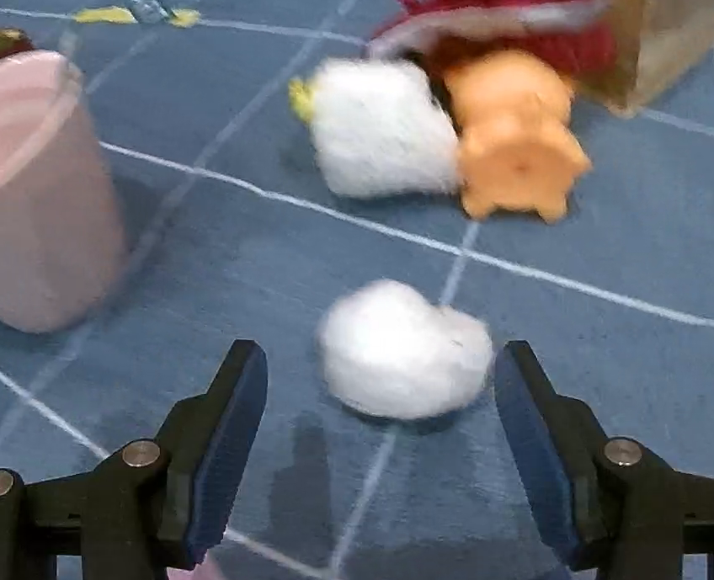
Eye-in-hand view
The orange plush toy at pixel (517, 144) sits 0.172 m from the camera.
The fluffy white cotton ball at pixel (403, 363) sits 0.136 m from the camera.
The worktop at pixel (676, 236) sits 0.189 m from the camera.
The smooth pink mug at pixel (3, 194) sits 0.127 m from the camera.
The red knitted pouch at pixel (509, 16) sits 0.173 m from the camera.
The white plush toy at pixel (382, 134) sits 0.177 m from the camera.
Along the camera's viewing axis, point (173, 452) is 0.078 m out.
